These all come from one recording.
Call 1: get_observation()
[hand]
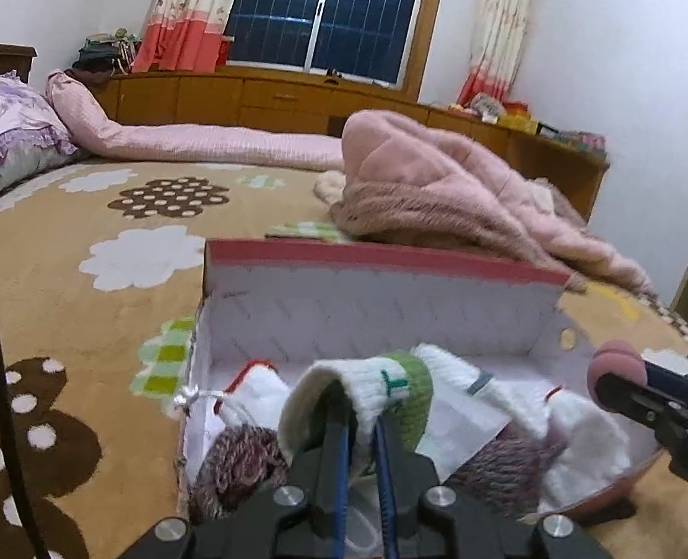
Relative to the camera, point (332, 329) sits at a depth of 25.7cm.
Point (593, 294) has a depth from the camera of 51.9cm.
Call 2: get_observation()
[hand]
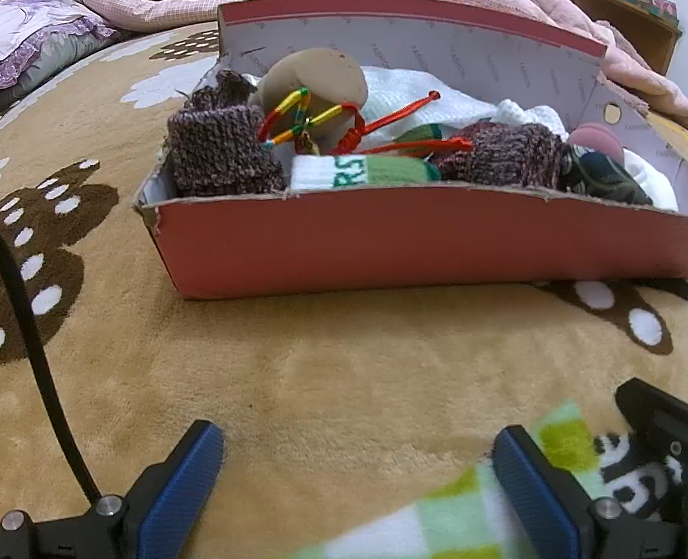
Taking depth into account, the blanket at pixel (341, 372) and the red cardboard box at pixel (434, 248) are 5.3cm apart.
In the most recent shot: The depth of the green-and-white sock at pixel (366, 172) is 12.9cm.
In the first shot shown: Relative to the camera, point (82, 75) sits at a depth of 164.6cm.
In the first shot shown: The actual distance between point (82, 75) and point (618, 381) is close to 264.0cm.
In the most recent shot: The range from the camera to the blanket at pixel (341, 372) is 12.1cm.
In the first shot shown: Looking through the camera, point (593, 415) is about 20.5cm away.
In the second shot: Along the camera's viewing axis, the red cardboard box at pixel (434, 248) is 13.0cm out.
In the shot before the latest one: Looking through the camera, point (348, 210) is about 54.0cm away.
